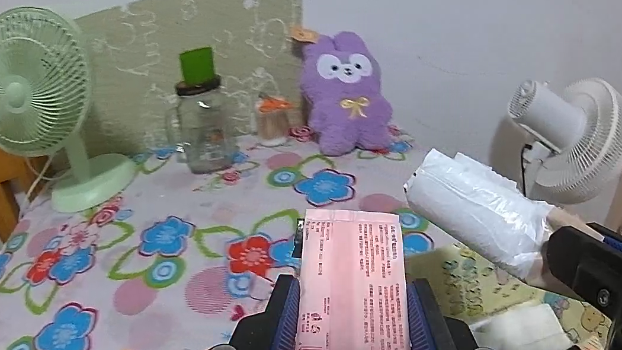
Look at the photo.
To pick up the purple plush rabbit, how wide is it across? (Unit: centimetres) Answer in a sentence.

The width across the purple plush rabbit works out to 11.7 centimeters.

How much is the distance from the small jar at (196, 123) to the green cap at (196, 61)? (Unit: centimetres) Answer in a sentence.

The estimated distance from the green cap at (196, 61) to the small jar at (196, 123) is 9.0 centimeters.

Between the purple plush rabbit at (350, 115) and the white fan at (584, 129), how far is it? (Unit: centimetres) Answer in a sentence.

Between the white fan at (584, 129) and the purple plush rabbit at (350, 115), the distance is 48.3 centimeters.

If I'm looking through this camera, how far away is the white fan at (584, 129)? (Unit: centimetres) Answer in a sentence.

Measured from the camera, the white fan at (584, 129) is 62.9 centimeters away.

